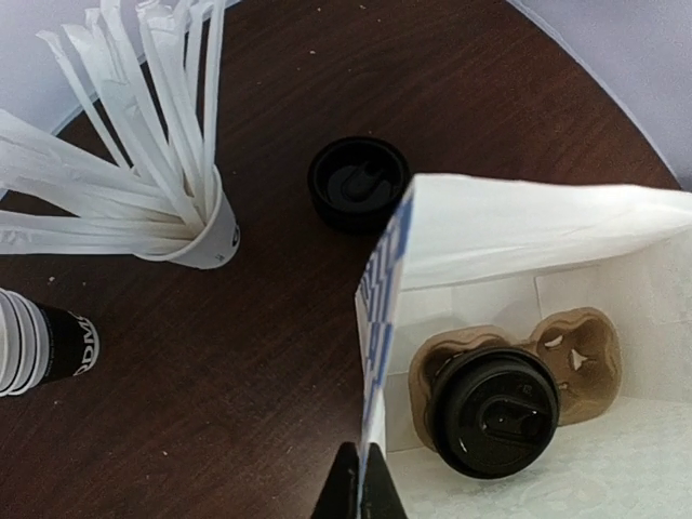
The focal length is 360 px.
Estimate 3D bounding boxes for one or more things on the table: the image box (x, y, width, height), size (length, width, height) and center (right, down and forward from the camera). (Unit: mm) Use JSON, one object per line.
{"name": "white paper cup", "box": [137, 169, 103, 100], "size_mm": [84, 30, 102], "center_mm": [-115, -11, 292]}

